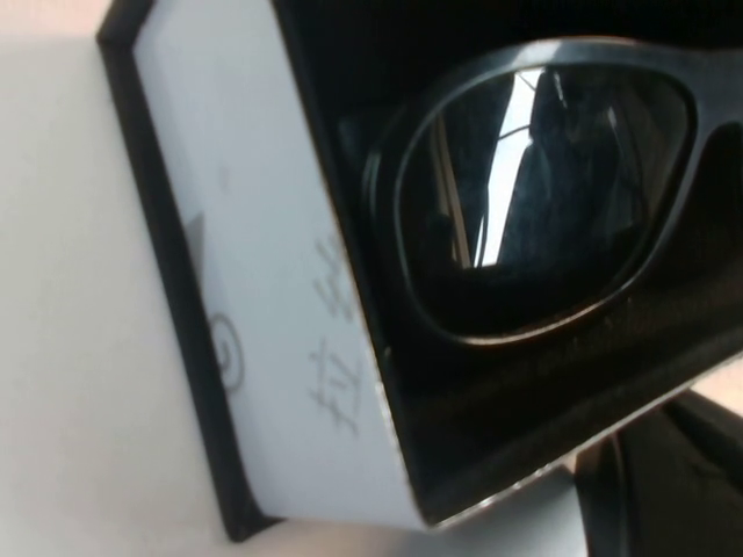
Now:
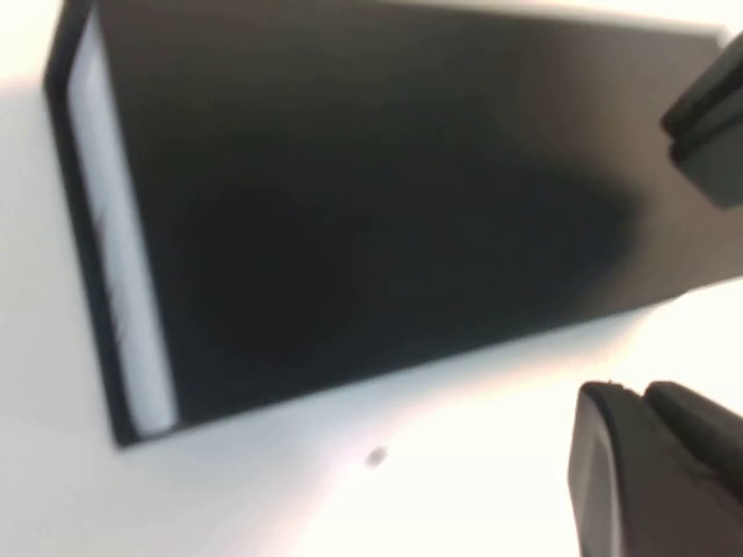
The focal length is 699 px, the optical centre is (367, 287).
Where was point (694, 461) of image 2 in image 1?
on the gripper
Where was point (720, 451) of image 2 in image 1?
on the gripper
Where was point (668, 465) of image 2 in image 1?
on the gripper
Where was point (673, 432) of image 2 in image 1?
on the gripper
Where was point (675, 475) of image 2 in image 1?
on the gripper
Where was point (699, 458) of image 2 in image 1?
on the gripper
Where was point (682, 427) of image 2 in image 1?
on the gripper
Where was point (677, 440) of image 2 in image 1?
on the gripper
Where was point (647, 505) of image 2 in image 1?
on the gripper
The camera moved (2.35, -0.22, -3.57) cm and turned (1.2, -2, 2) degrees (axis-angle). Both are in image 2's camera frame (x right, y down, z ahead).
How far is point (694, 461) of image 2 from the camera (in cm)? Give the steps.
In image 1: it moves with the camera, so can't triangulate
Depth ≈ 8.8 cm
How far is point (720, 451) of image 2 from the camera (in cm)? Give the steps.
In image 1: it moves with the camera, so can't triangulate
Depth ≈ 8.9 cm
